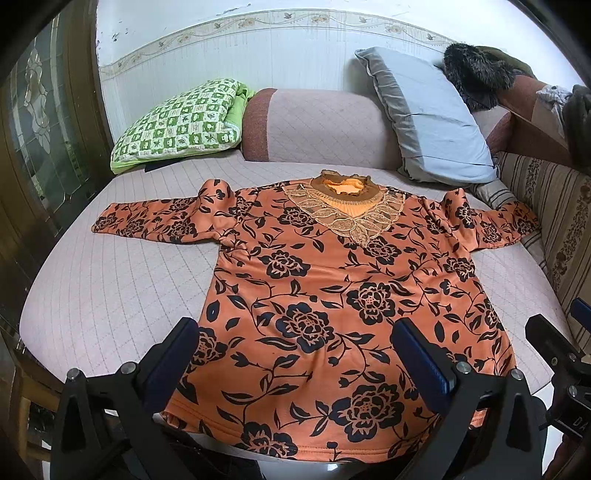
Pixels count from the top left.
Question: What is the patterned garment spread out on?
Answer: It is spread out on a pale quilted sofa or bed.

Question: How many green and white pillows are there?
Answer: One

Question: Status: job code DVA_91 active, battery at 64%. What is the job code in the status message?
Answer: DVA_91

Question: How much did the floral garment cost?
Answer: Can't tell from the photo

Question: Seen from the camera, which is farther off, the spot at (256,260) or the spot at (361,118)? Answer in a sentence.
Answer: Seen from the camera, of the spot at (256,260) and the spot at (361,118) the further one is the spot at (361,118).

